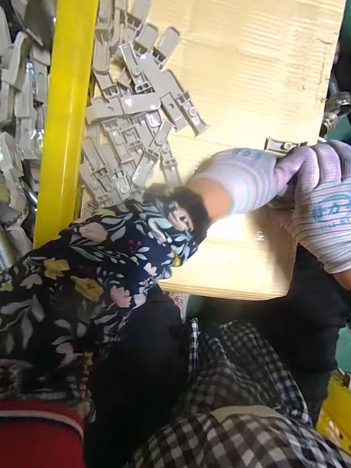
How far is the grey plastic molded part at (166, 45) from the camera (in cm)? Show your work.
Opposite edges: (177, 30), (155, 63)
Actual span ≈ 5.5 cm
Apparent span = √((177 − 155)² + (63 − 30)²) = 40 px
Focal length ≈ 200 px
Distance from the camera = focal length × actual span / apparent span = 200 × 5.5 / 40 = 27.5 cm
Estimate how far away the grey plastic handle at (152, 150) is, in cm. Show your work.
Opposite edges: (168, 121), (135, 186)
Actual span ≈ 10.3 cm
Apparent span = √((168 − 135)² + (186 − 121)²) = 73 px
Distance from the camera = focal length × actual span / apparent span = 200 × 10.3 / 73 = 28.2 cm
